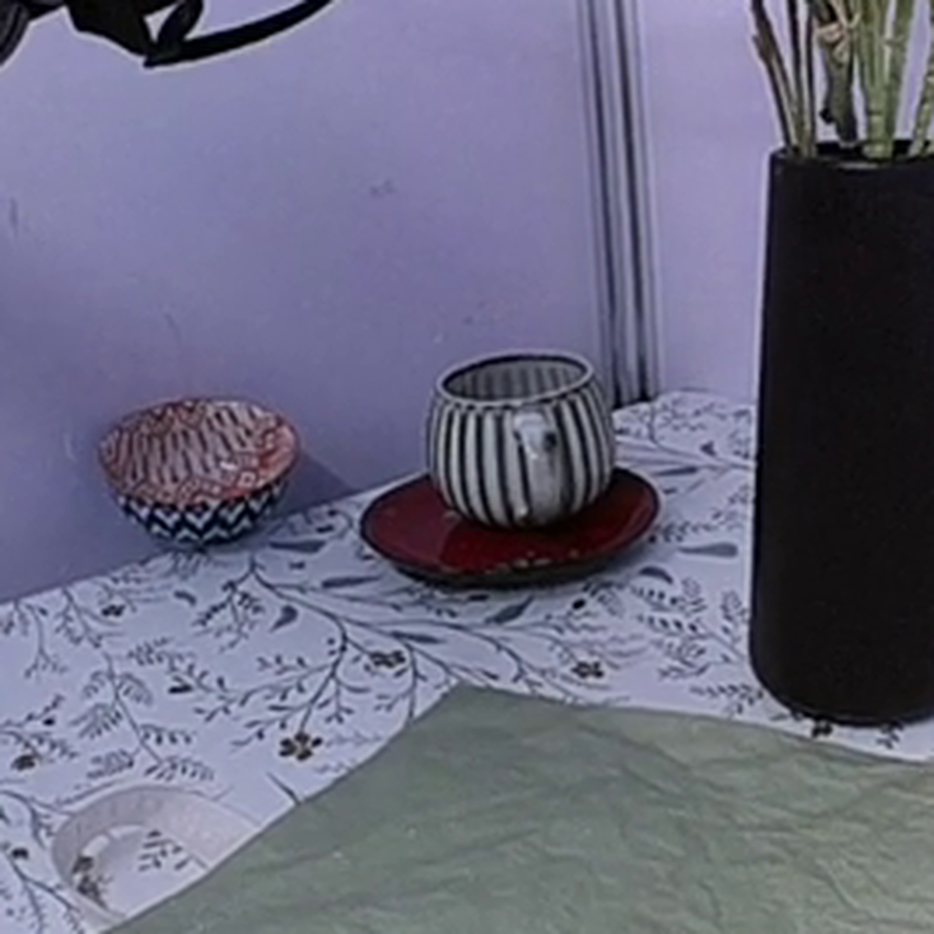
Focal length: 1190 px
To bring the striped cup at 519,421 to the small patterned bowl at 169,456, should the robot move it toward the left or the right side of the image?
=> left
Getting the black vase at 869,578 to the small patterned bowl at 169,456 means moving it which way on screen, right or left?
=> left
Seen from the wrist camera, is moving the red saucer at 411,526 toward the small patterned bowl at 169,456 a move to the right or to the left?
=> left
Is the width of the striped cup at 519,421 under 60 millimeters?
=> No
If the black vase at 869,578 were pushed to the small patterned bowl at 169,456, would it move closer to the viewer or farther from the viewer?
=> farther
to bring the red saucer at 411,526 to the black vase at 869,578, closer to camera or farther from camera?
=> closer
